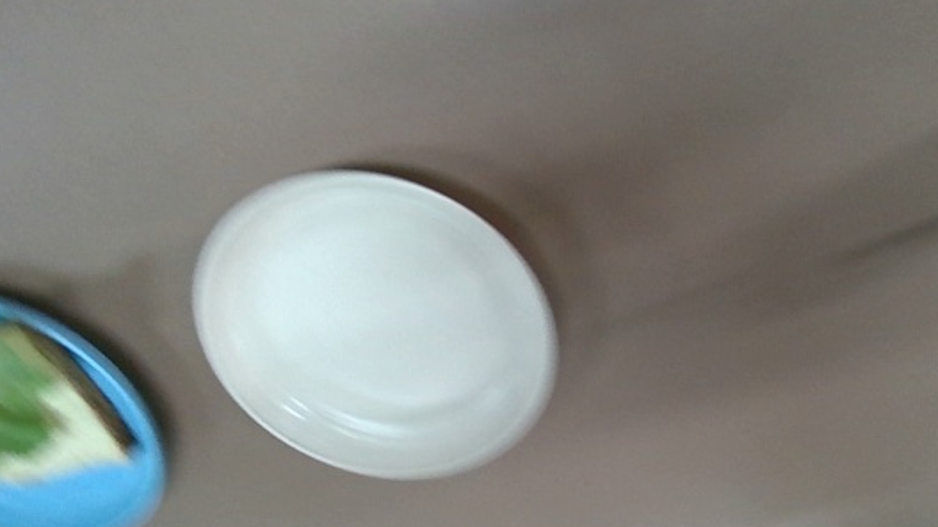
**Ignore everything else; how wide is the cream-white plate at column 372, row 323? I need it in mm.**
about 207 millimetres

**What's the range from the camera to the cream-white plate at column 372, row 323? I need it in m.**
about 0.406 metres

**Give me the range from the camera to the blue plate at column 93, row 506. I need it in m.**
about 0.481 metres

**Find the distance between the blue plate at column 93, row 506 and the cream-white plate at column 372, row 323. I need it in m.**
about 0.265 metres

